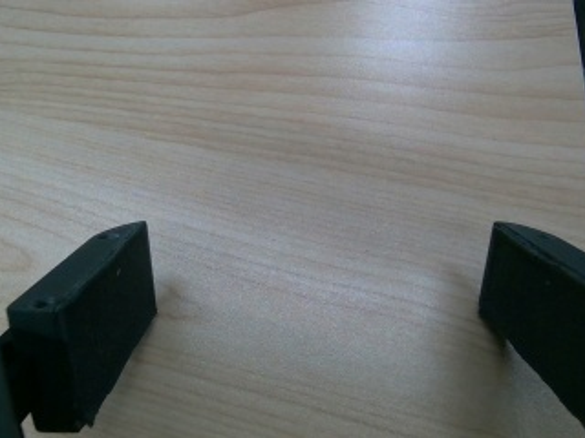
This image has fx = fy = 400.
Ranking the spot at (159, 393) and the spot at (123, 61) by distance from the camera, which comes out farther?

spot at (123, 61)

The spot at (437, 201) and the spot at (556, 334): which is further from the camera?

spot at (437, 201)

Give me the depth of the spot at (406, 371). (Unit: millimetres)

95

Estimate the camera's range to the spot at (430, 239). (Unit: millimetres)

111

